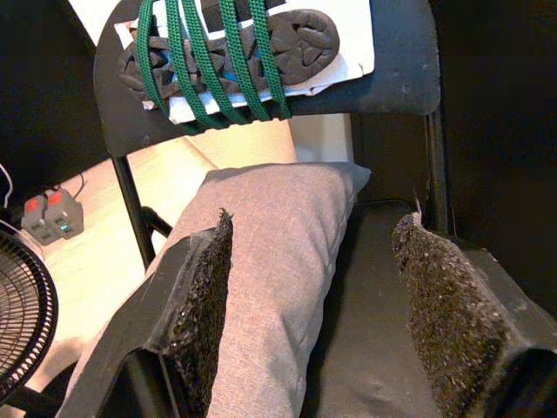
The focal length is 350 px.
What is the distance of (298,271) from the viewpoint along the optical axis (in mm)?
373

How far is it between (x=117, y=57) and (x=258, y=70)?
188mm

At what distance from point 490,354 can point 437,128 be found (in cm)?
36.5

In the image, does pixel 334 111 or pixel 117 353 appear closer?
pixel 117 353

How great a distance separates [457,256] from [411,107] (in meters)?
0.34

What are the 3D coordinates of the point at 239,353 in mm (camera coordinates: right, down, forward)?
(-32, 127, 310)

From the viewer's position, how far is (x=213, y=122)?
0.43 meters

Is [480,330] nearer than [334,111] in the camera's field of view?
Yes

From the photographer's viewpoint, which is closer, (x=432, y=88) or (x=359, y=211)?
(x=432, y=88)

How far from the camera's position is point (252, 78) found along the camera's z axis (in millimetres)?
377

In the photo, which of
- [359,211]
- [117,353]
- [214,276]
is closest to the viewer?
[117,353]

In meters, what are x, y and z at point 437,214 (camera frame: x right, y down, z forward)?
(0.188, 0.009, 0.415)

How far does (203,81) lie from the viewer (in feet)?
1.27

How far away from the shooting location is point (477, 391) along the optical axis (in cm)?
6.6

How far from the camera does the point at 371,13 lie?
0.35 metres

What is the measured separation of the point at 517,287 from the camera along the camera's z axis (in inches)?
2.67

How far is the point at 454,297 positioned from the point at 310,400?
1.215 ft

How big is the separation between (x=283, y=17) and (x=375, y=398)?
397mm

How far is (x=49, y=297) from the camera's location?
608mm

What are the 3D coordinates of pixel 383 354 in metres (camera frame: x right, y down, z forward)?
(0.120, 0.167, 0.401)

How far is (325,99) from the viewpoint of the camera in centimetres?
39.8

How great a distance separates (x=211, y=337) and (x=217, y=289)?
1.1 cm

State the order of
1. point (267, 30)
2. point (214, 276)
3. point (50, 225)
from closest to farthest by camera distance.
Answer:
point (214, 276) < point (267, 30) < point (50, 225)
